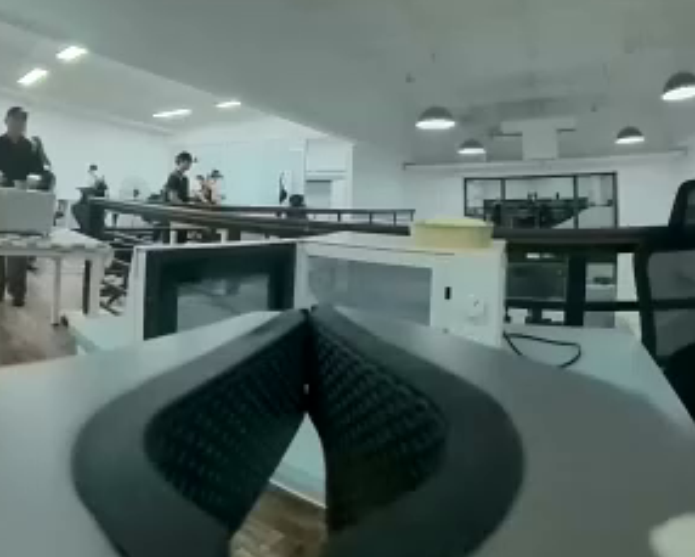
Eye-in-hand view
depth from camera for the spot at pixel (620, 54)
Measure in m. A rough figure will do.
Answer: 3.45
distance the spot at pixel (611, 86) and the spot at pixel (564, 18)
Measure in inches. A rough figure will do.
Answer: 74
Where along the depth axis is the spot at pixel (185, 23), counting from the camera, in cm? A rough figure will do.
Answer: 256
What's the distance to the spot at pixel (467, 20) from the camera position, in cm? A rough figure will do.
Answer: 327
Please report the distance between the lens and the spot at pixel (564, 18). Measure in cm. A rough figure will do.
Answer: 300
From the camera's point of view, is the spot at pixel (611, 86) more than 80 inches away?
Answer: yes
